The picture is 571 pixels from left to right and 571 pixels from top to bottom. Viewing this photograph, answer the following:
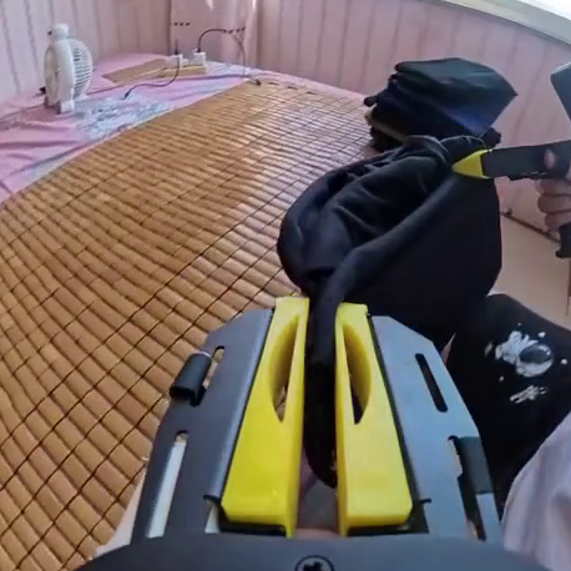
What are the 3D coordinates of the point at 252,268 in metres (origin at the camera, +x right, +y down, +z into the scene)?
(-0.051, -0.026, 0.538)

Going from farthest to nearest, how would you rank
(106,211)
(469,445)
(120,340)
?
1. (106,211)
2. (120,340)
3. (469,445)

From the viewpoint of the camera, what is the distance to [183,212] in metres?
0.625

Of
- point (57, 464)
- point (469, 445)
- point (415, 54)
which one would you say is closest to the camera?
point (469, 445)

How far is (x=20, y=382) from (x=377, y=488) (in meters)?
0.511

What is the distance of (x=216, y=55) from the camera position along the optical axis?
156.1 centimetres

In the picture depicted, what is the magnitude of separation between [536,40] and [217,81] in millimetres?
1246

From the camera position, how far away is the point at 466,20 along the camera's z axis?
1.051 meters

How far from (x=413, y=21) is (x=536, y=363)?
58.78 inches

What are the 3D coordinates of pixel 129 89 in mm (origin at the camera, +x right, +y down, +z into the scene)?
(-589, -712, 1114)

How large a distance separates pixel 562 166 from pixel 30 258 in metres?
0.764

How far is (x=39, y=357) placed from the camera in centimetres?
42.1

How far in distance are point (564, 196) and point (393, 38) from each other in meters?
1.422

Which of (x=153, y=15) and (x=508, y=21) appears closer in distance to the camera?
(x=508, y=21)

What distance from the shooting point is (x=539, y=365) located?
0.309 m

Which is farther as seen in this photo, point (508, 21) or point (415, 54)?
point (415, 54)

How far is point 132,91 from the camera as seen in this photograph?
1088 millimetres

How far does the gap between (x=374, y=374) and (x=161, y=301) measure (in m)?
0.452

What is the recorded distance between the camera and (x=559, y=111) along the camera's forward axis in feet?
3.445

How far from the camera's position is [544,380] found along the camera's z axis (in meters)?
0.294

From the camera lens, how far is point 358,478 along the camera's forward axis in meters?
0.064

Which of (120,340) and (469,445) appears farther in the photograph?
(120,340)

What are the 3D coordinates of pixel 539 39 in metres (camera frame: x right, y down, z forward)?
(0.951, -0.989, 0.932)
